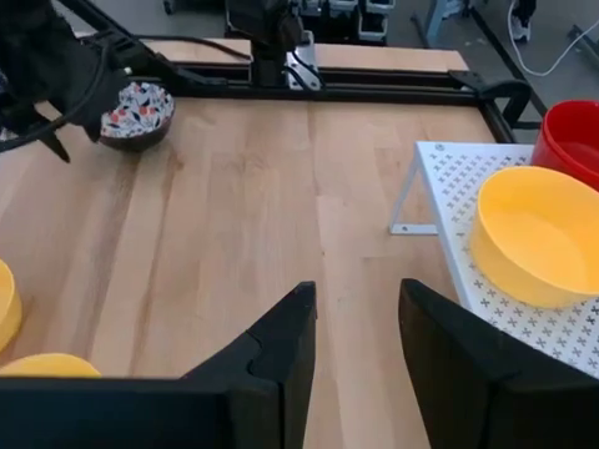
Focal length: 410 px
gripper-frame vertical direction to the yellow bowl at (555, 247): down
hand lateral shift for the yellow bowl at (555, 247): right by 7 in
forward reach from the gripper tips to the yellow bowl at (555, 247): 8 in
